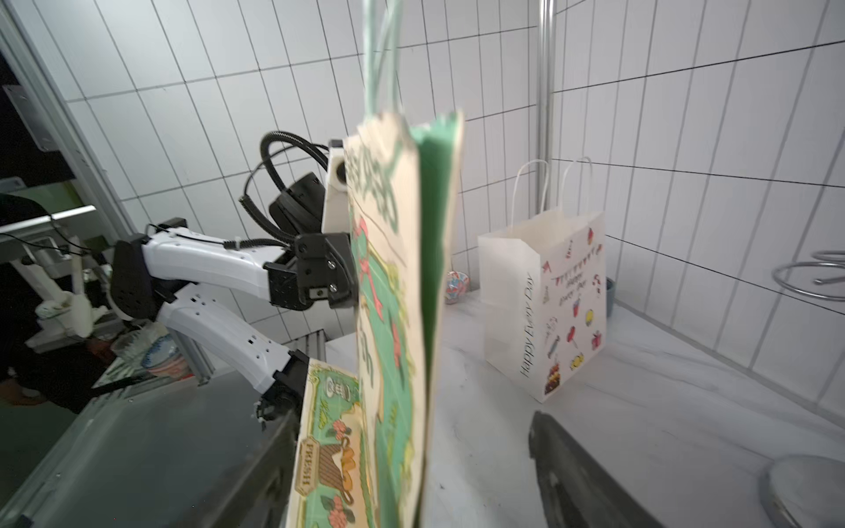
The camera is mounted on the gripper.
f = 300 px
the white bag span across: 24 centimetres
